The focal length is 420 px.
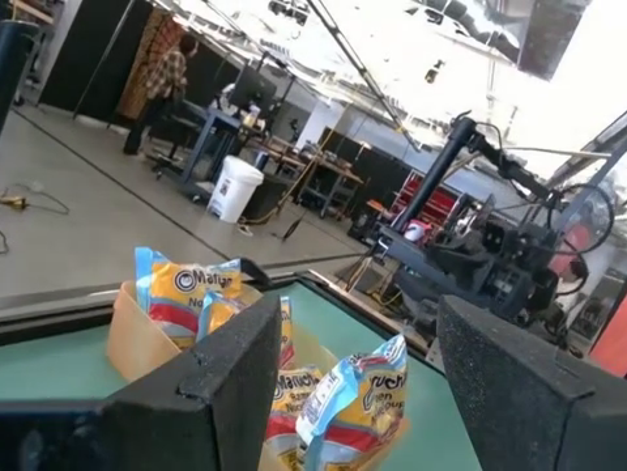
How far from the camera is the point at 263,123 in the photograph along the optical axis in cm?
466.9

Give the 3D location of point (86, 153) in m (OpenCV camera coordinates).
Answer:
(-2.178, -0.785, 4.100)

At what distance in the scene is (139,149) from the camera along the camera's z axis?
15.989 feet

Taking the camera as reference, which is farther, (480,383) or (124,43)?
(124,43)

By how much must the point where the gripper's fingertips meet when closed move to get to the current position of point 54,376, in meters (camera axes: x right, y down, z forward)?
(-0.216, 0.090, 0.224)

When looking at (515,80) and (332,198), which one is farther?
(332,198)

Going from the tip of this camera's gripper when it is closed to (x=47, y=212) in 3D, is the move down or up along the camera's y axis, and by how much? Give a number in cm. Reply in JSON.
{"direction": "up", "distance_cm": 16.2}

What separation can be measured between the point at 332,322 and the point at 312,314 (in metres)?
0.04

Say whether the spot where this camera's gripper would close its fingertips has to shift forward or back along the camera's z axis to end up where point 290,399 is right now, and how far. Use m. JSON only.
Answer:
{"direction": "forward", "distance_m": 0.263}

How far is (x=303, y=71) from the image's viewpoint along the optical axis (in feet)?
15.81

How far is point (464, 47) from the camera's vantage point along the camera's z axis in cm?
385.7

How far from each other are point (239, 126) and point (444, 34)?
2182 mm

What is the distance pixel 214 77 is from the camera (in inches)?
187.43

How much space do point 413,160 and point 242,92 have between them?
6.822ft

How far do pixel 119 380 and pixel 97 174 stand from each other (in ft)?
12.75

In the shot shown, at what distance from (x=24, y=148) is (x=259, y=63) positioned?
2.56m

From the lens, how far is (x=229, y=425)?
66 millimetres

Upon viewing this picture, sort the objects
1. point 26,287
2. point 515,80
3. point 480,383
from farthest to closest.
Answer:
point 515,80, point 26,287, point 480,383

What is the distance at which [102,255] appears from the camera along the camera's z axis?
2.48 m

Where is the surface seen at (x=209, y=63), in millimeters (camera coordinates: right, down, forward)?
(-1151, -1907, 4727)

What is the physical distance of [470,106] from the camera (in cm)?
453.9

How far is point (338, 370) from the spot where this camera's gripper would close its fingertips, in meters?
0.20

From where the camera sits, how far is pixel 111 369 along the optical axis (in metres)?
0.37

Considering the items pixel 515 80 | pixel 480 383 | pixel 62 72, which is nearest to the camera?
pixel 480 383

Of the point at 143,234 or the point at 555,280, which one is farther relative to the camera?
the point at 143,234

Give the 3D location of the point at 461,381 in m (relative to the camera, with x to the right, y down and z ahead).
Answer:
(0.032, 0.031, 0.089)

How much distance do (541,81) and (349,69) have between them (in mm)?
2024
